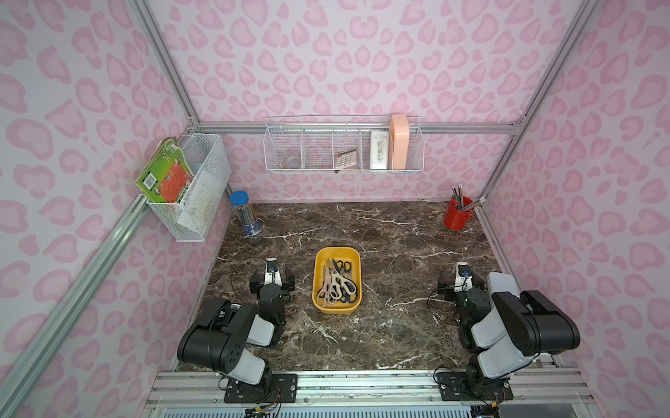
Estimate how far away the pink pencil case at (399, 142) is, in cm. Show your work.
Real size ≈ 18.6 cm
Edge pixels: (399, 113), (399, 170)
Apparent size = 170 − 113 = 57 px
Focal length ≈ 260 px
Distance = focal length × real size / apparent size = 260 × 18.6 / 57 = 84.8 cm
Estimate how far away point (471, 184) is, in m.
1.212
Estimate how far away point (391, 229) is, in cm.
112.4
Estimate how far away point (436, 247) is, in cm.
106.7
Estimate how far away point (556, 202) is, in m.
0.861
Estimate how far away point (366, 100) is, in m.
0.925
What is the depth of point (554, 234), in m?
0.871
